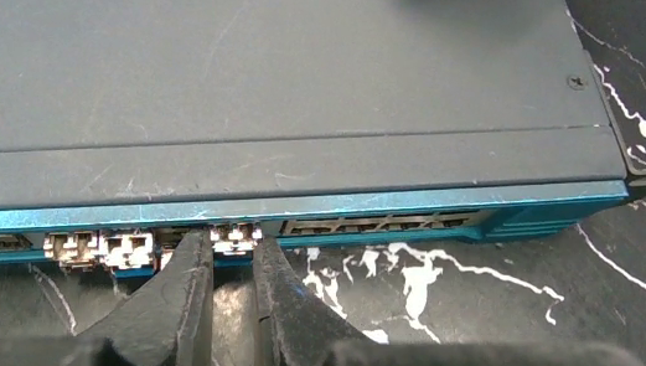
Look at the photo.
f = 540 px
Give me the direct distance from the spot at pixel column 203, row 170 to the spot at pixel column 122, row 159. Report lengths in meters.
0.022 m
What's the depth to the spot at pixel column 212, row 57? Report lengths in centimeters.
14.9 cm
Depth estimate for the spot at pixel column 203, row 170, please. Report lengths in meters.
0.136 m
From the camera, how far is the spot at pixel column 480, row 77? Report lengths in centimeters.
16.2 cm
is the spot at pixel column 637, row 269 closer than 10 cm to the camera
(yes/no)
no
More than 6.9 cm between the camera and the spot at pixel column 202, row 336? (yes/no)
yes
